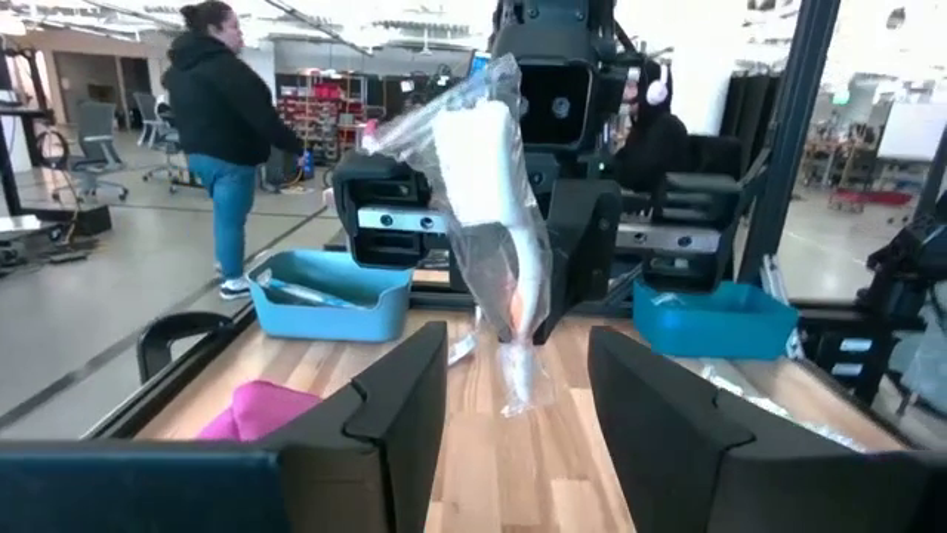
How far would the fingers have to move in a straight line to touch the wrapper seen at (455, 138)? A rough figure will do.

Roughly 2 inches.

